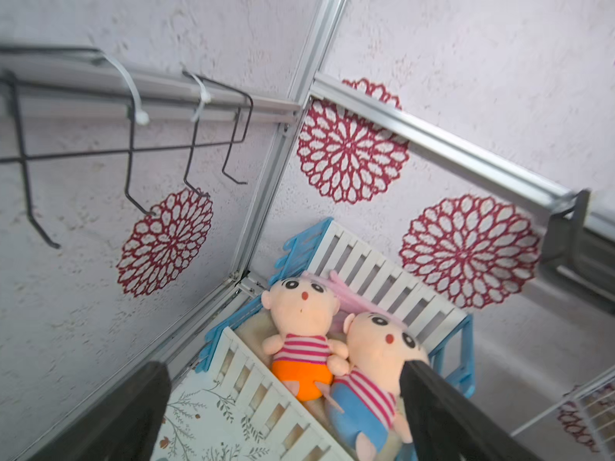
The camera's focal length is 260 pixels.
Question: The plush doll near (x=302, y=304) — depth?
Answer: The distance from the camera to the plush doll near (x=302, y=304) is 0.392 meters.

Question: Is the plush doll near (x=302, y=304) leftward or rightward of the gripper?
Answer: The side of the gripper that the plush doll near (x=302, y=304) is on is the right.

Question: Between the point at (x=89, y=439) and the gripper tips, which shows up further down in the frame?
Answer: The point at (x=89, y=439) is further down in the frame.

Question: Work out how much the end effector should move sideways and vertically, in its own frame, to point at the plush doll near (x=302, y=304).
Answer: In gripper coordinates, pointing the fingers straight at the plush doll near (x=302, y=304) calls for a shift of 0.017 meters right and 0.186 meters down.

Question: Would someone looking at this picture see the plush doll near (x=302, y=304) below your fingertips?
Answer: No.

